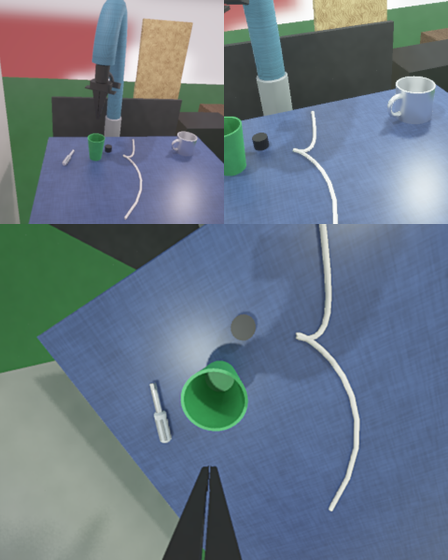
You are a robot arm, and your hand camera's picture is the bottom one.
Q1. teleop check: sideways distance from claw to the screwdriver at 160,416? Use m. Tell me briefly.
A1. Maybe 0.084 m to the left.

Q2. Please say distance from gripper finger tip until the cap at 242,327. Use m. Answer in a sentence.
A2. Distance is 0.177 m.

Q3. how far forward along the tool axis is the screwdriver at 160,416 relative to the finger tips
Use m. Tell me briefly.
A3. 0.166 m forward.

Q4. Along the gripper's forward direction, how far do the fingertips have left to the cup at 214,397? Use m. Tell me briefly.
A4. About 0.156 m, forward only.

